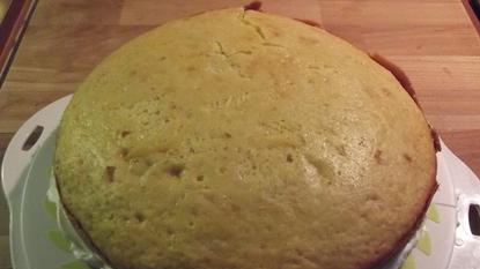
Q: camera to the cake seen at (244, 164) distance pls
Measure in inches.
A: 21.0 in
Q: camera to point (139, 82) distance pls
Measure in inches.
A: 22.7 in
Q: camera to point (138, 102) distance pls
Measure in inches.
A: 22.2 in
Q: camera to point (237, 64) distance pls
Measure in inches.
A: 23.0 in
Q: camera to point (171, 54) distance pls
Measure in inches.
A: 23.3 in
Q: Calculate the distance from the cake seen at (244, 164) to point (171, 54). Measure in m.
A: 0.113 m
